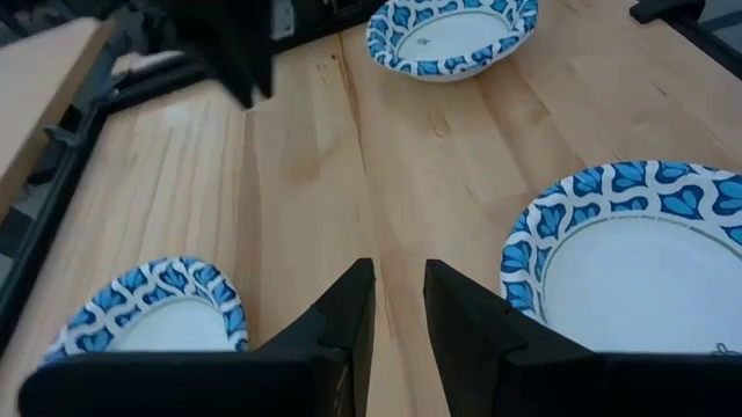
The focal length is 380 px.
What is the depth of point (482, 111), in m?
0.38
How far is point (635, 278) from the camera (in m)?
0.25
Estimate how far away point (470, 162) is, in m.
0.35
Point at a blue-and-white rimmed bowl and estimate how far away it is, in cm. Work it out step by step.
Position in the image: (436, 39)
Opposite edges: (366, 40), (525, 40)
Size in the image = 525 − 366 = 159 px
Physical size ≈ 17.0 cm
Distance from the camera = focal length × physical size ÷ size in the image = 380 × 17.0 ÷ 159 = 40.6 cm
